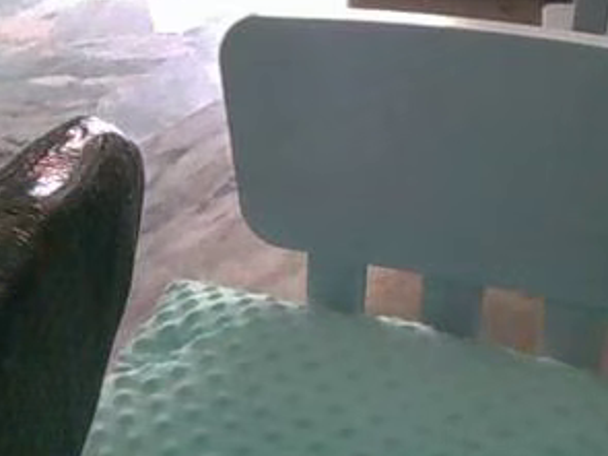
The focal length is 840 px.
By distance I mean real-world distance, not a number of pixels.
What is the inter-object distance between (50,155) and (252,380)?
498 mm

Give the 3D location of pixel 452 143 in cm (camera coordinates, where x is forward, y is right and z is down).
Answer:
(58.2, 10.4, -6.1)

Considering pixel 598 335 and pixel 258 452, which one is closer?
pixel 258 452

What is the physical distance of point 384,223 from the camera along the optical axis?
63.2cm

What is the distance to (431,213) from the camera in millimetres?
614

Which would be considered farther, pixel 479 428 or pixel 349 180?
pixel 349 180

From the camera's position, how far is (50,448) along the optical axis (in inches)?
3.16

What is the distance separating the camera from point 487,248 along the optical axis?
2.012ft

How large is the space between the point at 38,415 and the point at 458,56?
20.07 inches

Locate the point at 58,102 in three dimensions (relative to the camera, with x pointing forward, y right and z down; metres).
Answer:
(1.795, -0.527, -0.275)

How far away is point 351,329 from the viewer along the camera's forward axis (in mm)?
611

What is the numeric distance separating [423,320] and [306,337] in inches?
4.10

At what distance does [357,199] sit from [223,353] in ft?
0.48

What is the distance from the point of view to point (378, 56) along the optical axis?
56.9 centimetres

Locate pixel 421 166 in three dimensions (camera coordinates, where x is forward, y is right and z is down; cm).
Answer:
(59.8, 8.4, -4.6)

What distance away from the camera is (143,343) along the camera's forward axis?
633 millimetres

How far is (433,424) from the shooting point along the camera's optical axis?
52.9 cm

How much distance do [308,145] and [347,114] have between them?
0.04 meters

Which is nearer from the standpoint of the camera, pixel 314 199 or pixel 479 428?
pixel 479 428

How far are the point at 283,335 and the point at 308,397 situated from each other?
66 millimetres

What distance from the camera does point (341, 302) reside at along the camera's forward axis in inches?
26.62
